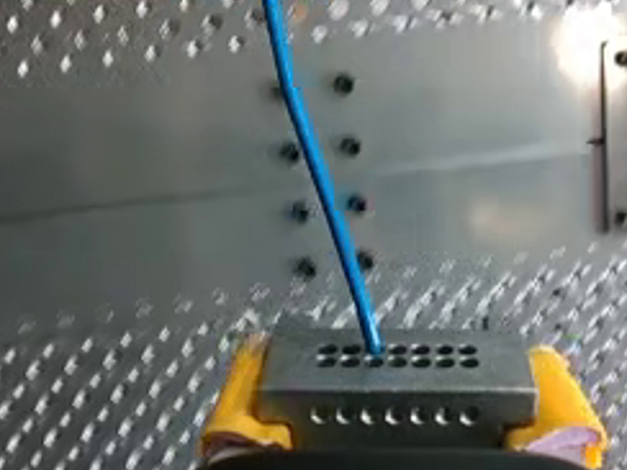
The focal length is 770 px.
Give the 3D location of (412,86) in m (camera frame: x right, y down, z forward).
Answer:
(0.049, -0.074, 0.382)

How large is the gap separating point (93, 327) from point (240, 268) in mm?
82

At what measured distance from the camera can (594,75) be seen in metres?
0.38

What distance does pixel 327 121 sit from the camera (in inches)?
15.25

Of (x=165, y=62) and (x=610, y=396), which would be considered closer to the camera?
(x=165, y=62)

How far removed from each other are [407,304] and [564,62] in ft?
0.48

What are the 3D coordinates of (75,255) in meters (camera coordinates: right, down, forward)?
(-0.120, 0.011, 0.406)

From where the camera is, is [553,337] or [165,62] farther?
[553,337]

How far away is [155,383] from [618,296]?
0.26m

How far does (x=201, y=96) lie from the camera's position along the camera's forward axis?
1.264 feet

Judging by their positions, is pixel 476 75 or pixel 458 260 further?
pixel 458 260

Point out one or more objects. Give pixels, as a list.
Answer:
- grey rectangular connector block (399,373)
- thin blue cable (317,165)

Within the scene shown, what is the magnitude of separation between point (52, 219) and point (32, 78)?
0.226 ft

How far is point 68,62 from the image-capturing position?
1.264 ft

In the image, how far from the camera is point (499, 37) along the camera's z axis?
37.6 cm

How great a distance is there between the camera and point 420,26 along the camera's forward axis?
37.5cm

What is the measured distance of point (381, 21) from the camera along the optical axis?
14.75 inches

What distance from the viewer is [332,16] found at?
14.75 inches
